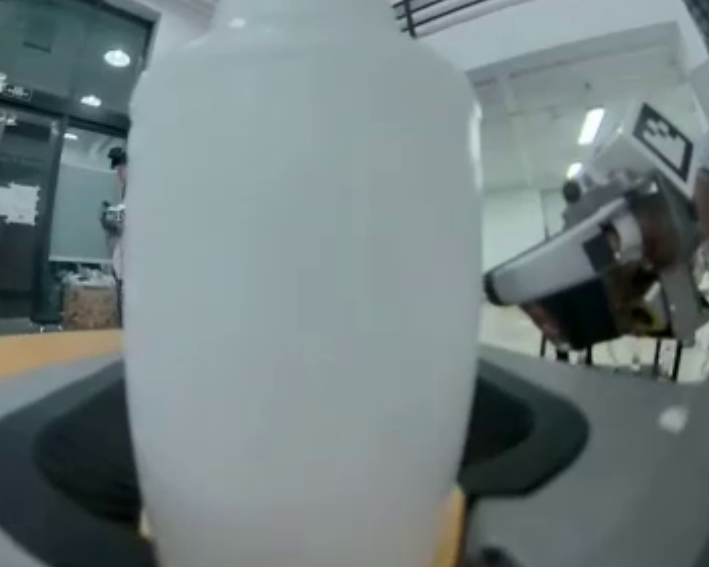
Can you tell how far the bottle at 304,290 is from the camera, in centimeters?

4.9

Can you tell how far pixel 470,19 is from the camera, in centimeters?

170.4

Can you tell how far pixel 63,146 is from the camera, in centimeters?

197.3

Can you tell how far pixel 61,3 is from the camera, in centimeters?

134.6

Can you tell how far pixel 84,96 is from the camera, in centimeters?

196.8

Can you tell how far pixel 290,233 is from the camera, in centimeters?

4.6

